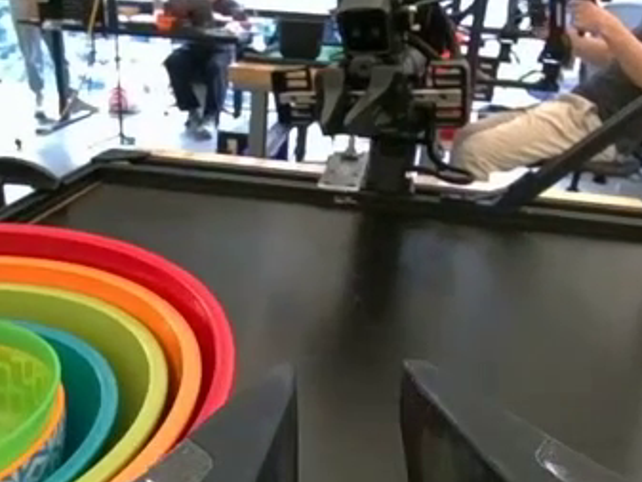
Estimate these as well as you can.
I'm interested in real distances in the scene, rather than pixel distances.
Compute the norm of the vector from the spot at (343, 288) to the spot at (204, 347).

0.307 meters.

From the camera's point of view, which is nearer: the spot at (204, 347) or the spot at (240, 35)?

The spot at (204, 347).

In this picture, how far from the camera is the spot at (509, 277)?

0.617 meters.

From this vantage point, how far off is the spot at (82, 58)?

4.047 meters.

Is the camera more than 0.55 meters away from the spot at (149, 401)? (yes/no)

No.

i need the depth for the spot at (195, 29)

3.643 meters.

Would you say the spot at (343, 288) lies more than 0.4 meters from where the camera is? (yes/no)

Yes.

